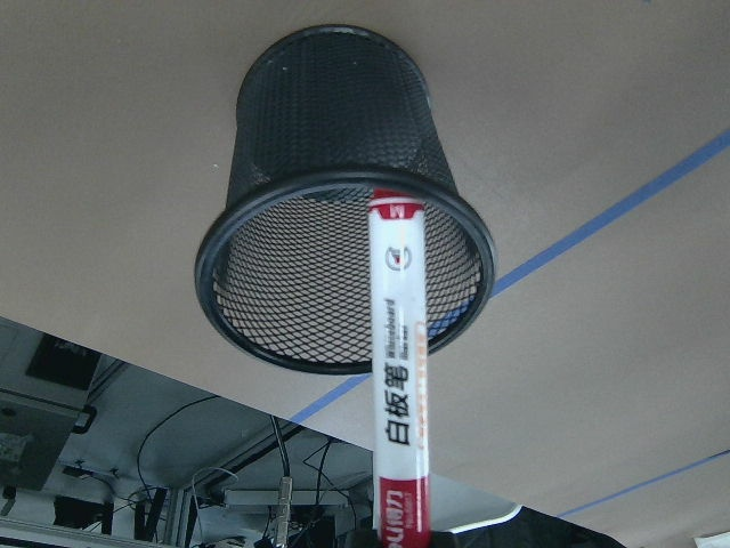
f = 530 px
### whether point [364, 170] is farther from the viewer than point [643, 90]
No.

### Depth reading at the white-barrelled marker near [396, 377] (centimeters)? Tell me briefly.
Its depth is about 11.8 cm.

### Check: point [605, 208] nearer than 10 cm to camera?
No.

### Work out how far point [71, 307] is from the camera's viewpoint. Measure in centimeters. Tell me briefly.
Close to 32.2 cm.

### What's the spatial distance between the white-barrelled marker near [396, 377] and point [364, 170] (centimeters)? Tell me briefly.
Around 5.3 cm.

